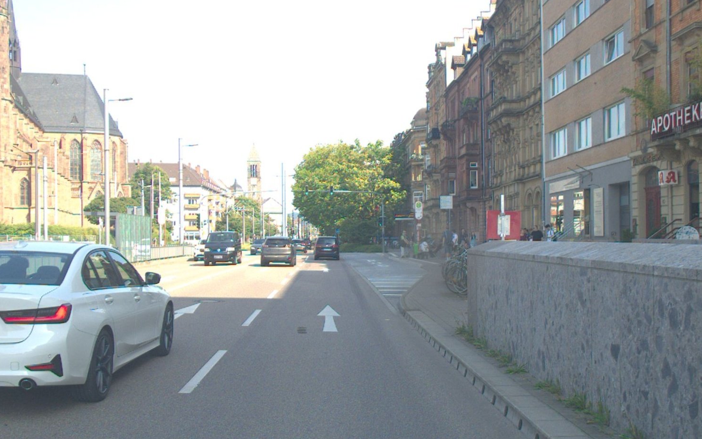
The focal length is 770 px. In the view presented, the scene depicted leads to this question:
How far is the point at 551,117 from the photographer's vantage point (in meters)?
44.8

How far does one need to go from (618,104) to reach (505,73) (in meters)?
19.7

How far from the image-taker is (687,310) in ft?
15.4

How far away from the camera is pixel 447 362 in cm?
993

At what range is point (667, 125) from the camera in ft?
89.7

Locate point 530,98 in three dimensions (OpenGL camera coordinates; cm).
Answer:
(1152, 742, -4949)

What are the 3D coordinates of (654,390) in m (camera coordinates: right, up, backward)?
(2.05, -1.10, -5.18)

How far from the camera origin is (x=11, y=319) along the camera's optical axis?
18.7 ft

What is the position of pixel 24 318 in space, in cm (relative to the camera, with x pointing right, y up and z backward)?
(-247, -71, -577)

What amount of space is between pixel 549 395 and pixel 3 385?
4.63 m

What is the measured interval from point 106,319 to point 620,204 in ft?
107

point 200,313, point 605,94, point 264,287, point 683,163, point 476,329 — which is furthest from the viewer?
point 605,94

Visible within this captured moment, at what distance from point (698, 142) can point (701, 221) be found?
292 cm

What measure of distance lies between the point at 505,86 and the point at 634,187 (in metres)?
23.9

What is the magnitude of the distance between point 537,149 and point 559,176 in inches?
219

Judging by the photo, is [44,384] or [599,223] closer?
[44,384]

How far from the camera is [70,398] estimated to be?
6.06m

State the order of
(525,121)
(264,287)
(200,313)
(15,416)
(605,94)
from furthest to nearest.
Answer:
(525,121)
(605,94)
(264,287)
(200,313)
(15,416)

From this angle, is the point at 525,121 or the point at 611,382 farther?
the point at 525,121

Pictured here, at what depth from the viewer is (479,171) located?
64.3 metres

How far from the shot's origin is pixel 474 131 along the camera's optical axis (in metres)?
65.8

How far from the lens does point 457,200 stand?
246 feet
